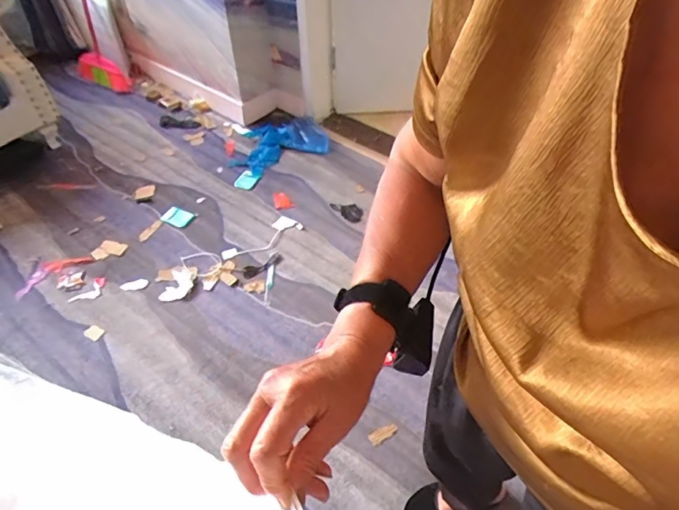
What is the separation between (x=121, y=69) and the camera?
246.0 cm

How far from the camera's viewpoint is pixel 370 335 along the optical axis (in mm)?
374

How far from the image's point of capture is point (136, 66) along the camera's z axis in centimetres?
238.8

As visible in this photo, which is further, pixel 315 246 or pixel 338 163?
pixel 338 163

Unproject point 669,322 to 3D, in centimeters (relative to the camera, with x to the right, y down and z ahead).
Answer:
(14.4, 3.0, 19.1)

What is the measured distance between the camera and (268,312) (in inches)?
58.52

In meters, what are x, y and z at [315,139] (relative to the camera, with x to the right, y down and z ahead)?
(-0.106, -0.529, 2.127)

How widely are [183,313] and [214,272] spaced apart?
181mm

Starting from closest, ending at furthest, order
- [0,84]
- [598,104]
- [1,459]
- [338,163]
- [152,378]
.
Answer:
[598,104] → [1,459] → [152,378] → [0,84] → [338,163]

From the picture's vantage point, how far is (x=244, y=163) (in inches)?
78.39

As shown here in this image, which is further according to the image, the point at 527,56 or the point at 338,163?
the point at 338,163

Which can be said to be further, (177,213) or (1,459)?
(177,213)

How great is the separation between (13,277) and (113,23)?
1573 mm

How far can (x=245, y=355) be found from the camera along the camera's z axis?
1.375 meters

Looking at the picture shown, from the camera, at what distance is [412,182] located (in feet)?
1.372

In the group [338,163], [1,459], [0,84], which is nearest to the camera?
[1,459]

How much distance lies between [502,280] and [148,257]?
5.058 ft

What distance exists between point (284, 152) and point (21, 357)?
121.7cm

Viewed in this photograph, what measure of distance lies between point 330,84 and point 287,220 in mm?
907

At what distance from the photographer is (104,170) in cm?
187.8

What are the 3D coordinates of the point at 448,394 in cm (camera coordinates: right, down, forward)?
(12.3, 15.7, 51.0)

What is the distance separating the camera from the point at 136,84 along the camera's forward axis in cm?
227.3

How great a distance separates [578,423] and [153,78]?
8.420ft
